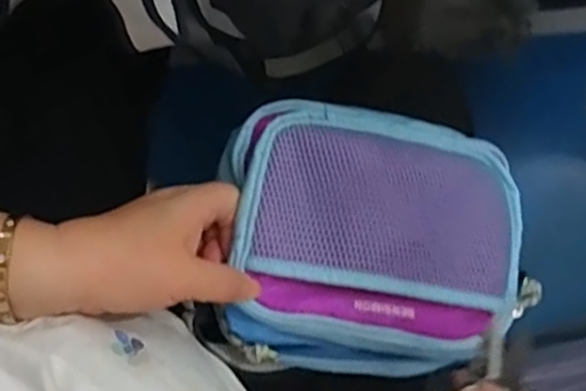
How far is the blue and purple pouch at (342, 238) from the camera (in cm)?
43.6
